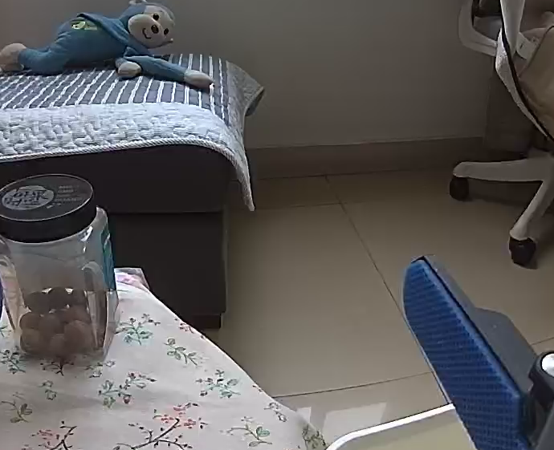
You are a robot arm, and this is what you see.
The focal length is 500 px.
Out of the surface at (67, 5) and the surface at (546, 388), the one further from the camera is the surface at (67, 5).
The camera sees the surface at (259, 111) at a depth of 129.2 centimetres.
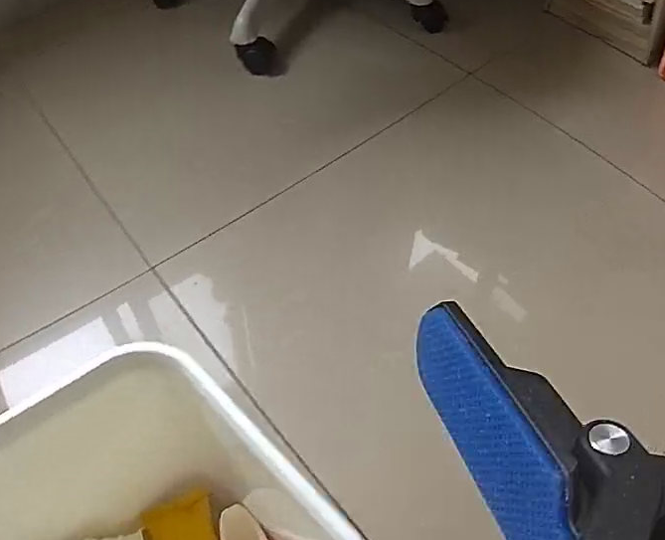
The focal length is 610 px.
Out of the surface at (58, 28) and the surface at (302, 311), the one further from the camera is the surface at (58, 28).
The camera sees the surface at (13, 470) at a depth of 34.5 centimetres.
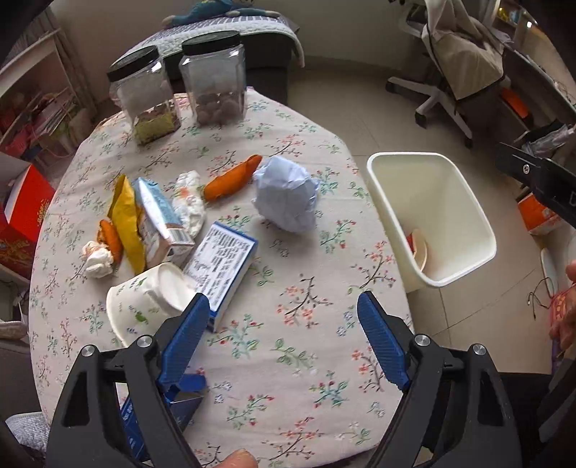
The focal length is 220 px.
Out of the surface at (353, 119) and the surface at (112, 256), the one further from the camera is the surface at (353, 119).
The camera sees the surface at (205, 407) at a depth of 16.5 centimetres.
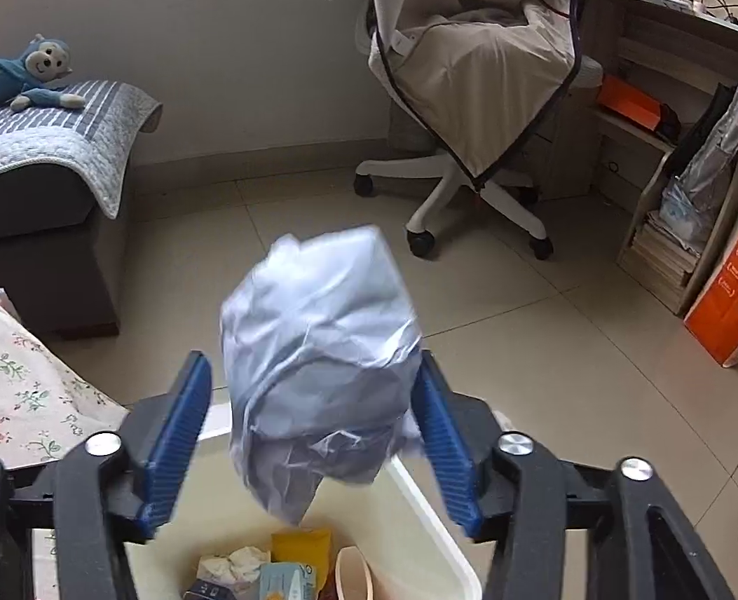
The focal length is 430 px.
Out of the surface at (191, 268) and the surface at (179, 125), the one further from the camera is the surface at (179, 125).
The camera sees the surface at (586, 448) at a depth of 62.5 centimetres.
